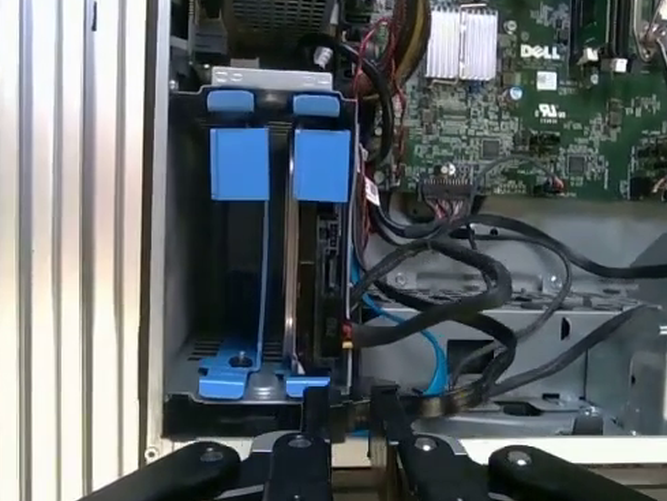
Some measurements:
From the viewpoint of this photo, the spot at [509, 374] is 26.9 cm away.
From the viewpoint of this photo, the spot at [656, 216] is 37.3 cm away.
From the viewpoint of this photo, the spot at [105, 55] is 33.9 cm away.
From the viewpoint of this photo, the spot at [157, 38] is 17.7 cm away.
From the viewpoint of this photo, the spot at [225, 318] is 33.4 cm away.
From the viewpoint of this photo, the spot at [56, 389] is 33.9 cm away.
